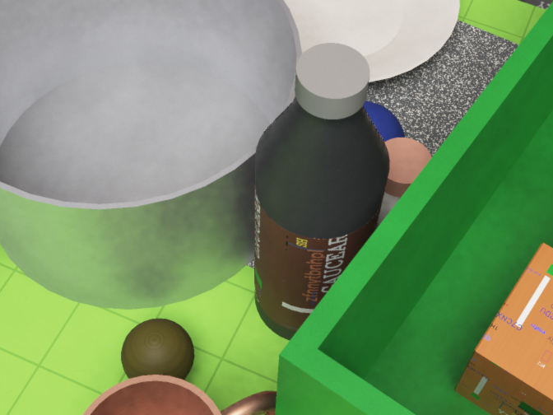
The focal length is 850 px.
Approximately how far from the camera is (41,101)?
583 millimetres

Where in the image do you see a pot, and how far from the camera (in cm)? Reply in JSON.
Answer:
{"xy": [113, 136], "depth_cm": 56.8}

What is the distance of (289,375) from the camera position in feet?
1.05

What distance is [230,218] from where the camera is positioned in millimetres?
458

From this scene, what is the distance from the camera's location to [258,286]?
0.48 m

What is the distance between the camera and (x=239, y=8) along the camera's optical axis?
0.53 meters

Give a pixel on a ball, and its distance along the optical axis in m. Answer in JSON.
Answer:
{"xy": [157, 350], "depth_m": 0.451}

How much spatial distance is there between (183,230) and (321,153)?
0.359ft

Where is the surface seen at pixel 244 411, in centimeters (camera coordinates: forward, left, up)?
(39.8, 1.5, -9.5)

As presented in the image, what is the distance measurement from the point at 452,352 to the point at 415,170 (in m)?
0.12

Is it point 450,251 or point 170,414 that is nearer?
point 170,414

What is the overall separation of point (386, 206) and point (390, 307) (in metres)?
0.06

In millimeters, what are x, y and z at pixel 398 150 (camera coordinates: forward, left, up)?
(449, -65, 30)

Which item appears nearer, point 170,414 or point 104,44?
point 170,414

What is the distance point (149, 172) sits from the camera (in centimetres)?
55.3

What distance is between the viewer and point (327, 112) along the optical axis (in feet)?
1.12

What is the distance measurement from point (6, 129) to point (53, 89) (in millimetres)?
45

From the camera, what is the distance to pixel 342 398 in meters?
0.30

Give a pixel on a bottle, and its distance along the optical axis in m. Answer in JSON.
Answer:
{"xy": [315, 186], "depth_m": 0.370}
